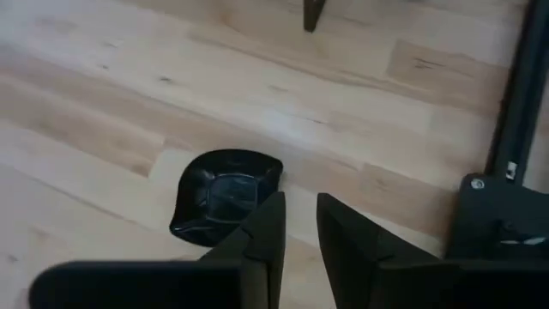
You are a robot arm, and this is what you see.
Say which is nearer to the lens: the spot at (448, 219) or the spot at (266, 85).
the spot at (448, 219)

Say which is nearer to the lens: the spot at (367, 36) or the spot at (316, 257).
the spot at (316, 257)

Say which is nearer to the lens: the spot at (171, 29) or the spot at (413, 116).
the spot at (413, 116)

